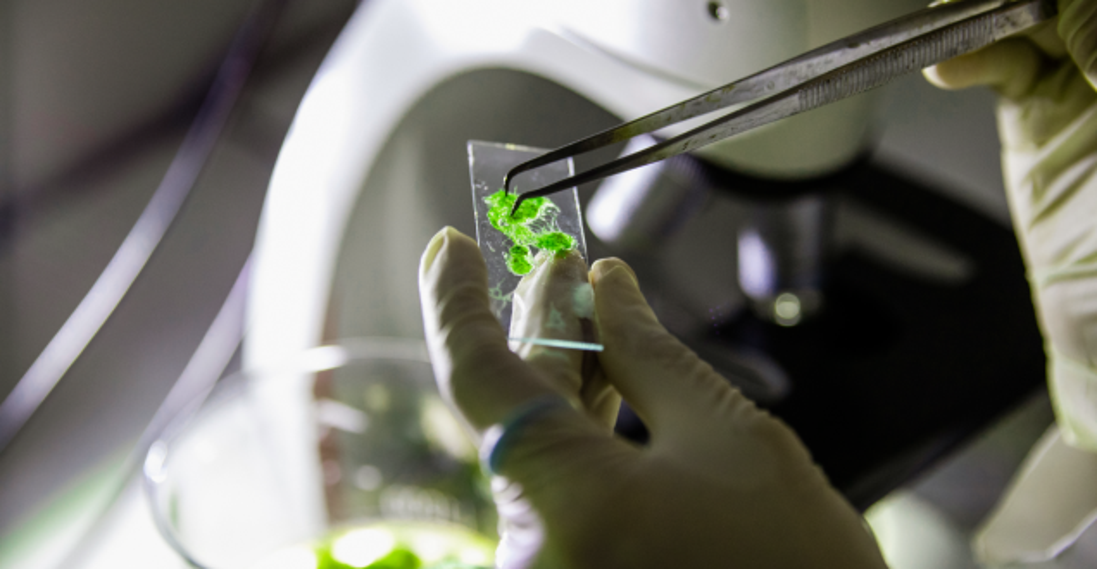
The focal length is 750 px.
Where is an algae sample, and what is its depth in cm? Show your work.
Position in the image: (526, 228)
Opposite edges: (487, 197), (559, 252)
Apparent size = sqrt((559 - 487)^2 + (252 - 197)^2) = 91 px
Real size: about 2.2 cm
Distance = focal length * real size / apparent size = 750 * 2.2 / 91 = 18.1 cm
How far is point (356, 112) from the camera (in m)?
0.256
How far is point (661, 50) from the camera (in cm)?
20.4
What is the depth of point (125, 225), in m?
0.255
